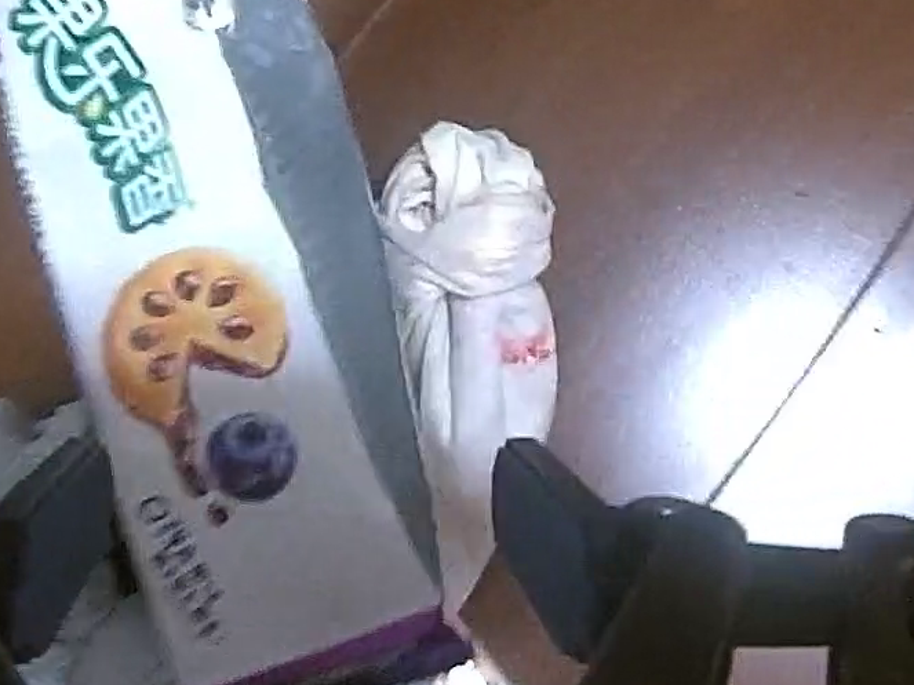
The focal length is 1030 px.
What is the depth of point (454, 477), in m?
0.233
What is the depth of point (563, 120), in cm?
25.8
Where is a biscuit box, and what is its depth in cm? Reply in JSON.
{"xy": [272, 550], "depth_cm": 19.4}
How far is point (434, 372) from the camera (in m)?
0.234
